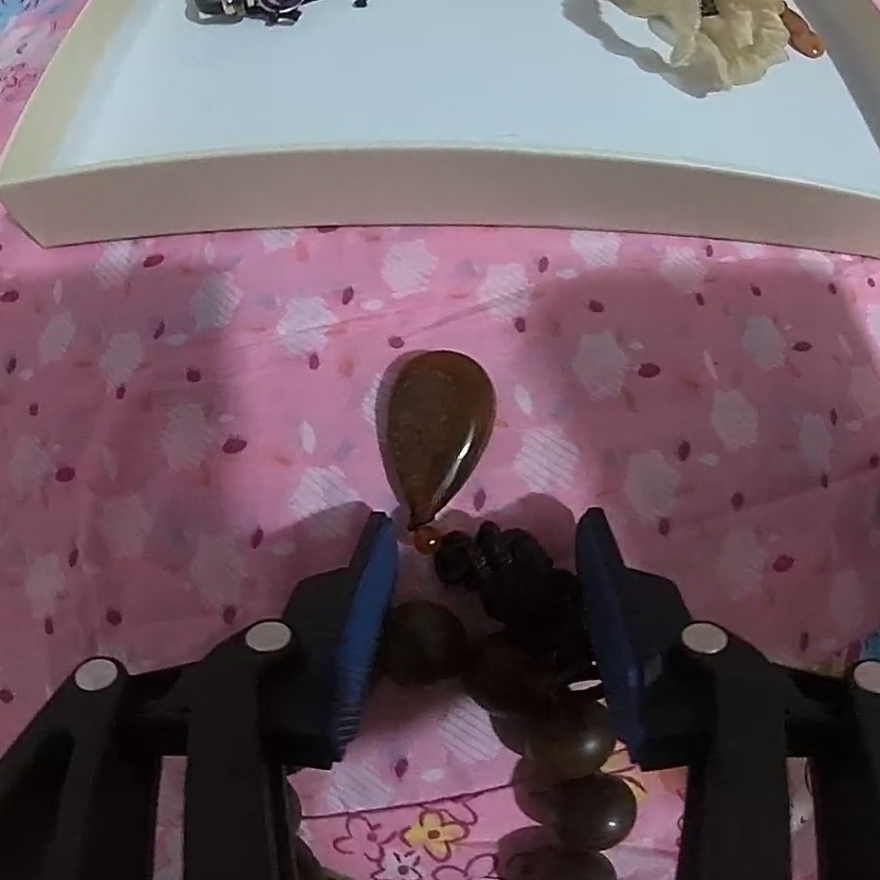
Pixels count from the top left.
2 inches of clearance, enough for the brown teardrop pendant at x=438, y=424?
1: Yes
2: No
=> 1
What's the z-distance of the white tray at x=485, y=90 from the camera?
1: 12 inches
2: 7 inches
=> 2
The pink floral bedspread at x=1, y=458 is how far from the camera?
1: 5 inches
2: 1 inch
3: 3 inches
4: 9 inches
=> 1
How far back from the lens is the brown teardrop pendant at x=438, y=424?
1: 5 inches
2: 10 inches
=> 1
